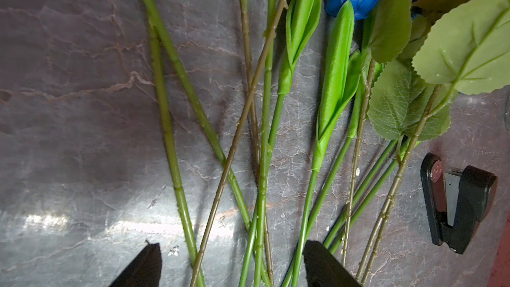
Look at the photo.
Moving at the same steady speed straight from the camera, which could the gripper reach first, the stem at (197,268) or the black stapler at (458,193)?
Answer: the stem
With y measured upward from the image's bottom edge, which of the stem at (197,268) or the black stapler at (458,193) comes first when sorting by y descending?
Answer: the black stapler
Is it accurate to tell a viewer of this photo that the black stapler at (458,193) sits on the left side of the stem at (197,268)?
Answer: no
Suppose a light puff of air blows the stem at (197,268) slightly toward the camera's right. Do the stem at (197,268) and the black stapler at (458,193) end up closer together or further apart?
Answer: closer together
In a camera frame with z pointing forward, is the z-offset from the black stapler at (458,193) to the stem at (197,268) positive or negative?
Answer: negative
